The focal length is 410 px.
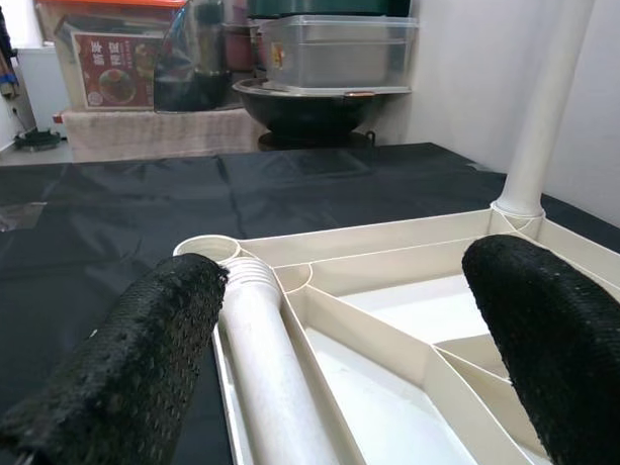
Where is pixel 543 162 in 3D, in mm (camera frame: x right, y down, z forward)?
(227, -68, 393)

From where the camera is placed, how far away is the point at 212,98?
1.135 metres

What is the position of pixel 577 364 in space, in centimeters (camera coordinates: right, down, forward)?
(4.3, 2.1, 6.5)

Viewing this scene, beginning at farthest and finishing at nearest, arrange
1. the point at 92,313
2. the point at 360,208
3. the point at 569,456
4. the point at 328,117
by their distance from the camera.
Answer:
the point at 328,117 > the point at 360,208 > the point at 92,313 > the point at 569,456

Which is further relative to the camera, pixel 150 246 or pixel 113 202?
pixel 113 202

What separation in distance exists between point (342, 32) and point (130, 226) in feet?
1.865

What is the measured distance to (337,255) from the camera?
0.354m

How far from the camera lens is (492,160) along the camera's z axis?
2.259 feet

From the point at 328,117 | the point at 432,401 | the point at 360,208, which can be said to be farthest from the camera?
the point at 328,117

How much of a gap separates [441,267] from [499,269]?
0.282m

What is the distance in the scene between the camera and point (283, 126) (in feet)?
2.945

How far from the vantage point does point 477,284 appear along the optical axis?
3.75 inches

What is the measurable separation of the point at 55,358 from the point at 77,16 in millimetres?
1014

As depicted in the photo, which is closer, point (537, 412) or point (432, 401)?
point (537, 412)

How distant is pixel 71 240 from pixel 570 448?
44.9 cm

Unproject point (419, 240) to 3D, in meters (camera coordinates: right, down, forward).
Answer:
(0.102, 0.007, 0.383)

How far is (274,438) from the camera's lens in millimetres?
187

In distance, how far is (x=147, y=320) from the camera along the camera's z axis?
69 millimetres

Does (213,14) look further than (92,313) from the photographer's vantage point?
Yes

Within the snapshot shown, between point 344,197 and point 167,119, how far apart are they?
2.442ft

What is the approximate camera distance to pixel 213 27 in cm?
107.8

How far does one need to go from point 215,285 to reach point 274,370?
13.9cm

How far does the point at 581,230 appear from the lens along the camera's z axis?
0.459 meters
